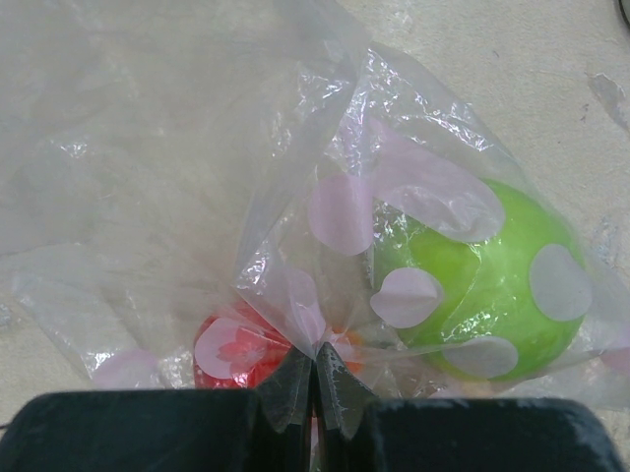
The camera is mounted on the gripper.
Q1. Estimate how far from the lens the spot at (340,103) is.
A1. Its depth is about 191 millimeters.

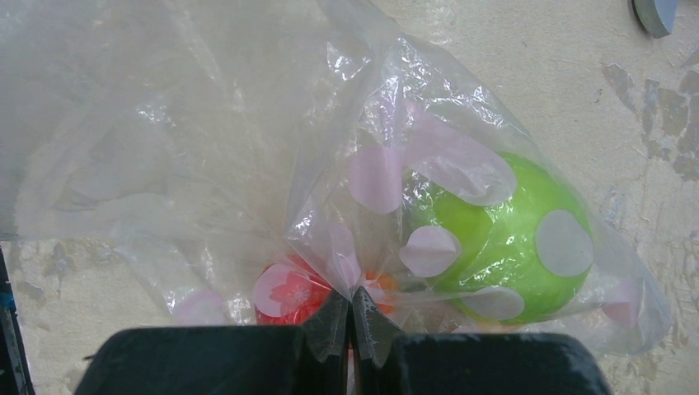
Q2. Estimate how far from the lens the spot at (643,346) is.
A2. Its depth is about 222 millimeters.

